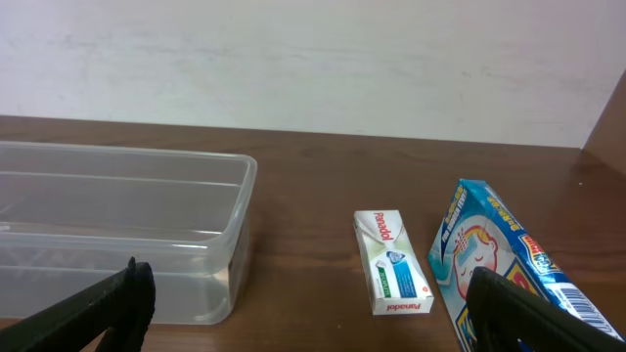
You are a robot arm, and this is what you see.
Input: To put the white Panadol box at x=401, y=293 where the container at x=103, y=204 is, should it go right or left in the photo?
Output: Left
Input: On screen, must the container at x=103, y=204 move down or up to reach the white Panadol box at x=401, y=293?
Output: Down
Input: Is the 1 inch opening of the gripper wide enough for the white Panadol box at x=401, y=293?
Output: No
